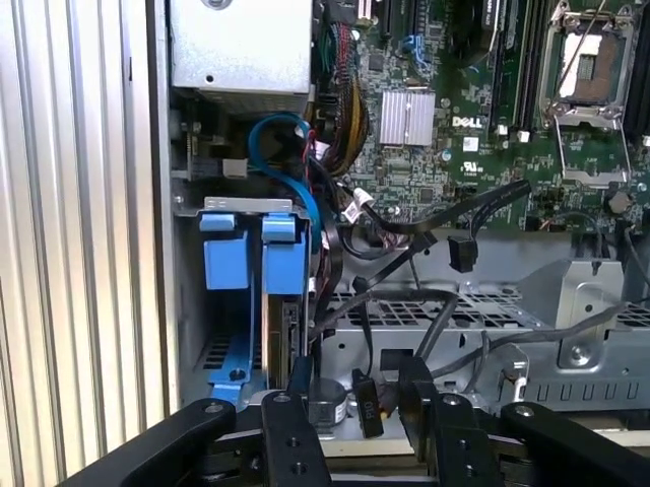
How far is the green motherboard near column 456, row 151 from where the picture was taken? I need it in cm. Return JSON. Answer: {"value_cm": 34.4}
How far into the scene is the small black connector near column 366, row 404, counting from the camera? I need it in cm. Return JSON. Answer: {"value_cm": 16.0}
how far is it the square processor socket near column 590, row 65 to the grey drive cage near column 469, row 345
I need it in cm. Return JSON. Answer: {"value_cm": 26.1}
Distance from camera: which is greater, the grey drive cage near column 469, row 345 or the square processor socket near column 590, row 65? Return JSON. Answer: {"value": "square processor socket"}
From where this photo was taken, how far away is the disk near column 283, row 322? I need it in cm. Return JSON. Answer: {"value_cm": 21.6}
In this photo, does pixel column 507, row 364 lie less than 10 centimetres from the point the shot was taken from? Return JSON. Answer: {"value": false}
